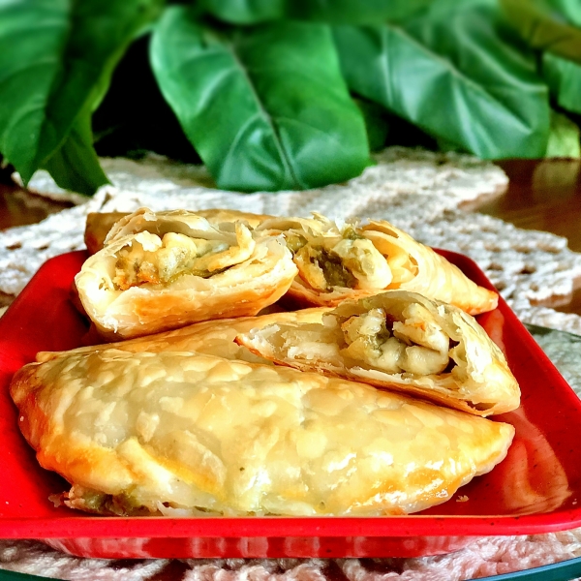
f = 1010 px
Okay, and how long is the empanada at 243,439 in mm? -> 116mm
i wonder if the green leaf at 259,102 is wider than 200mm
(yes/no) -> no
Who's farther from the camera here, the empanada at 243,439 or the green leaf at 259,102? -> the green leaf
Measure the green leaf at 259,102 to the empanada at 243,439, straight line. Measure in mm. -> 288mm
